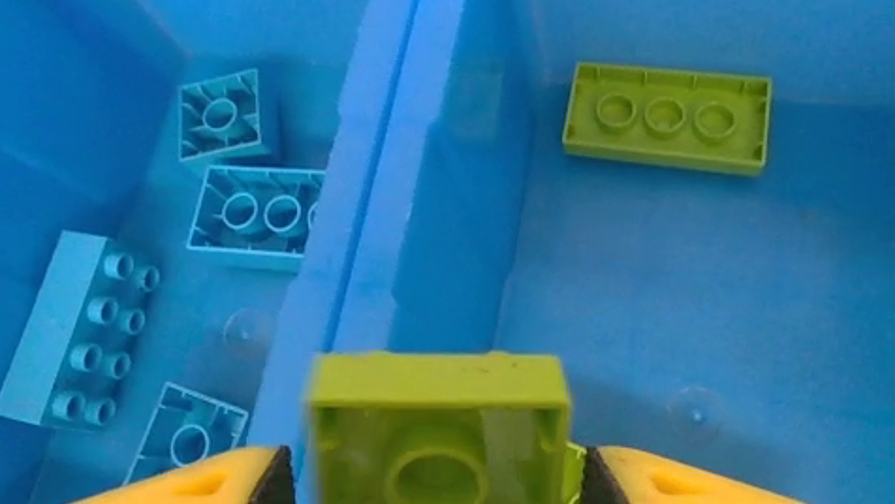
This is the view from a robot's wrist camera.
If you number the objects in this photo along a horizontal line so that the lime green lego near x=668, y=117 gets a smaller number than the light blue lego near x=72, y=362, do you start counting from the left or right?
1. left 2. right
2
To carry the light blue brick near x=230, y=111 over to the lime green lego near x=668, y=117, should the arm head toward the left side of the frame?
1. no 2. yes
1
Moving the light blue lego near x=72, y=362 only sideways to close the gap with the light blue brick near x=230, y=111, does it go right or left?
1. right 2. left
1
